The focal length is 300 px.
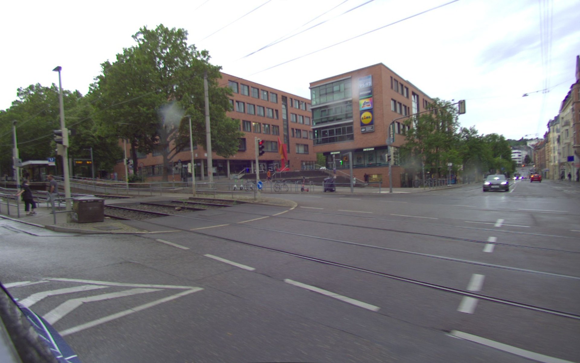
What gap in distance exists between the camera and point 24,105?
177 ft

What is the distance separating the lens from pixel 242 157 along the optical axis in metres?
54.3

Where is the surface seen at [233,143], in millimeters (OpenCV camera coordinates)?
(-5986, -4169, 34737)

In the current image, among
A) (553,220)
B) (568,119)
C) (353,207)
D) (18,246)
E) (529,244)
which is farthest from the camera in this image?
(568,119)

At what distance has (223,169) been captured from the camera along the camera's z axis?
58.4 m

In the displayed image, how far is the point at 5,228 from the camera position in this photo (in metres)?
9.86

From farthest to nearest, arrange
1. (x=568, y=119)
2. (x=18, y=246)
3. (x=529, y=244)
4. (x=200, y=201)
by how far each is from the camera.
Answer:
(x=568, y=119)
(x=200, y=201)
(x=18, y=246)
(x=529, y=244)

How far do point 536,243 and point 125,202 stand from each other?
63.1 ft

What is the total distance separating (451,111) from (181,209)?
42932mm

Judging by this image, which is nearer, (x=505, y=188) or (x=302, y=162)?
(x=505, y=188)

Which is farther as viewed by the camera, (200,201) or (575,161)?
(575,161)

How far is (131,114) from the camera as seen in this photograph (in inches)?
1126

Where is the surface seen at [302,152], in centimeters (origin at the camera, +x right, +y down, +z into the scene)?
(403, -622, 7001)

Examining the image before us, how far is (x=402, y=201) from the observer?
49.0ft

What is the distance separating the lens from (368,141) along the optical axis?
43.8m

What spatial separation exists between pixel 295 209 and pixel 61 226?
7836mm

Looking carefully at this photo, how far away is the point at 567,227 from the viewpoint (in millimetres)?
7379

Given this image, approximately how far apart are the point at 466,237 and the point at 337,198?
11.4m

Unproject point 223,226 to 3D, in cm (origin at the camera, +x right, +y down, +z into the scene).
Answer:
(-189, 134, 913)

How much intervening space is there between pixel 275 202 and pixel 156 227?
630 centimetres

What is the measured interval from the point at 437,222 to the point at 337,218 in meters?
2.89

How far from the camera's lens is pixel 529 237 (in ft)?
20.9

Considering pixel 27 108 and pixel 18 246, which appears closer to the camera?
pixel 18 246
